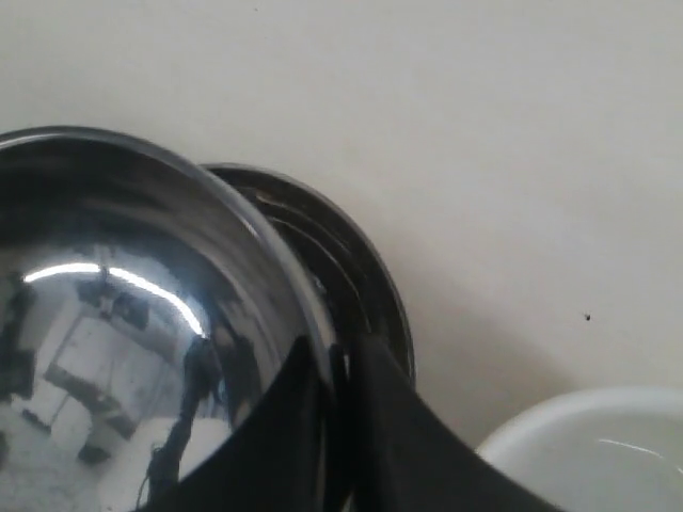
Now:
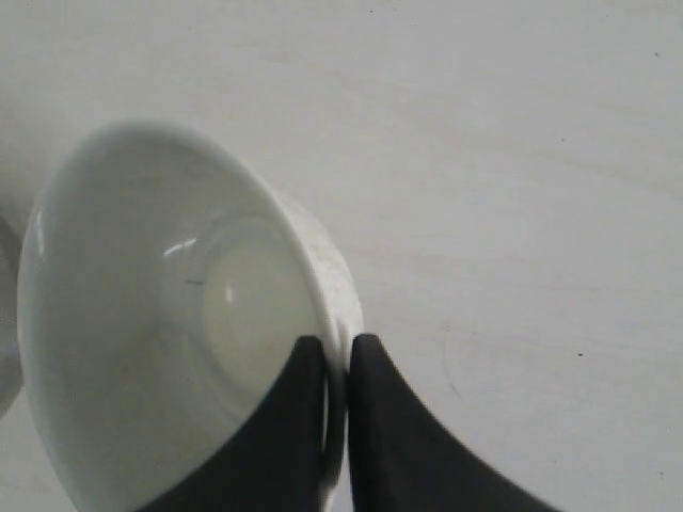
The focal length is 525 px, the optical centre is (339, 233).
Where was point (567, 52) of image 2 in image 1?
out of view
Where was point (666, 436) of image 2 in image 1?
out of view
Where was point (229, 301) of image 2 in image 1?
out of view
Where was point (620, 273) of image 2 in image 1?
out of view
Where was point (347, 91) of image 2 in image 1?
out of view
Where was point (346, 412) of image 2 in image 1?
on the gripper
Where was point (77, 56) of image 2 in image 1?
[472, 130]
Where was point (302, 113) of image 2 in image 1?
out of view
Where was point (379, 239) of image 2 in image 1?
out of view
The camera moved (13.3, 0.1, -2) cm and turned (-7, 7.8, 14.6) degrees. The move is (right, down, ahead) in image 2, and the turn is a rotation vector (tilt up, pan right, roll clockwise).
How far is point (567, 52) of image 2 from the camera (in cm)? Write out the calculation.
Same point in image 1: out of view, so can't triangulate
Depth ≈ 22.8 cm
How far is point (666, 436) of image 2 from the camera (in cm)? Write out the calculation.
Same point in image 1: out of view, so can't triangulate
Depth ≈ 22.2 cm
